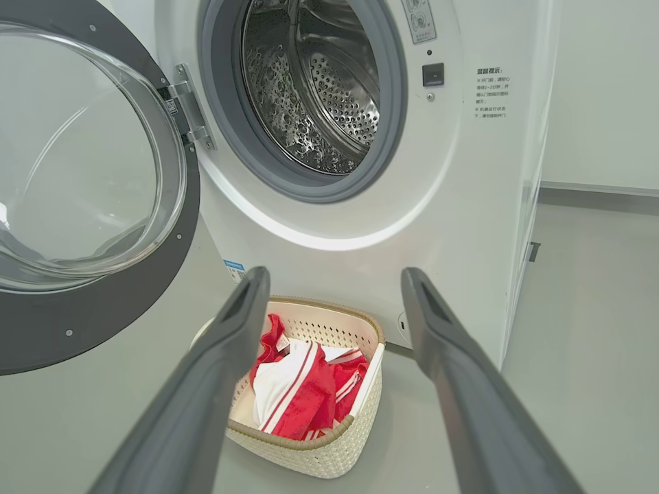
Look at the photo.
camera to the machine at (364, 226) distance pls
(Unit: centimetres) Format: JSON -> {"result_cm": 50.3}
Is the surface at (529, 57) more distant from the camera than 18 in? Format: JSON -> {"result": false}
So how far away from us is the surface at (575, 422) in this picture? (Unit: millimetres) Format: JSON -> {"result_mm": 465}
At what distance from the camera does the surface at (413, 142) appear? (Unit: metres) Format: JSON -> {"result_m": 0.391}
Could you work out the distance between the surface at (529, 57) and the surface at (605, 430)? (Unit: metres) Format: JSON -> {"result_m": 0.483}
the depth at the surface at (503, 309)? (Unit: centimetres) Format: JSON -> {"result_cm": 43.9}
